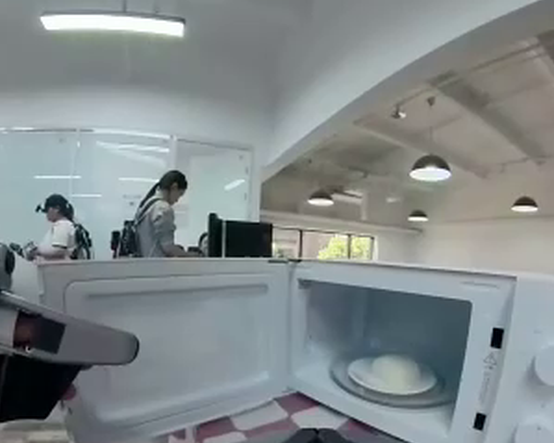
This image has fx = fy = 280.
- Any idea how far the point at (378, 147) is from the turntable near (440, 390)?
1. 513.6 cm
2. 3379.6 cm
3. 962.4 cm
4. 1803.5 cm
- 1. 513.6 cm
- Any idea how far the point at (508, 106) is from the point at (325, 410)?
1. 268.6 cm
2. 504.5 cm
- 2. 504.5 cm
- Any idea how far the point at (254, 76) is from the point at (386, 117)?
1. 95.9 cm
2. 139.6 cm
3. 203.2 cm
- 3. 203.2 cm
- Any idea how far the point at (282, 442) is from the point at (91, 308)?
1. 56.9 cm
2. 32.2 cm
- 2. 32.2 cm
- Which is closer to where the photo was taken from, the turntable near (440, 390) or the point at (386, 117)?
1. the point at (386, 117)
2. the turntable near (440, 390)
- 2. the turntable near (440, 390)
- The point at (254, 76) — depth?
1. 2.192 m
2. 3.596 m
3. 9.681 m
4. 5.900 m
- 2. 3.596 m
